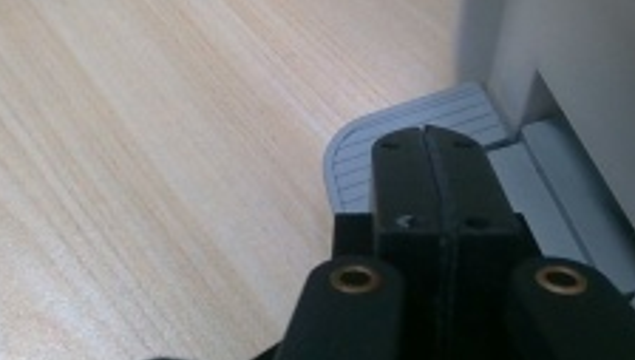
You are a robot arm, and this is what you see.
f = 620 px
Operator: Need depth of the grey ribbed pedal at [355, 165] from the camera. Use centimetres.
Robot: about 11.3 centimetres
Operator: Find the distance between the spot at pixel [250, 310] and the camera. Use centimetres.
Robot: about 12.0 centimetres
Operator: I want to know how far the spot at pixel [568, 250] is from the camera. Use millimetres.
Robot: about 96 millimetres
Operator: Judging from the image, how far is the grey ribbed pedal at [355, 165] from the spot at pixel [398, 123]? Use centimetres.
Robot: about 1.3 centimetres
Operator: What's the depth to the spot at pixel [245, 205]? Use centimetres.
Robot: about 13.2 centimetres
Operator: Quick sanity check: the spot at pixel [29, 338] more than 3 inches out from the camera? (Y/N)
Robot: Y
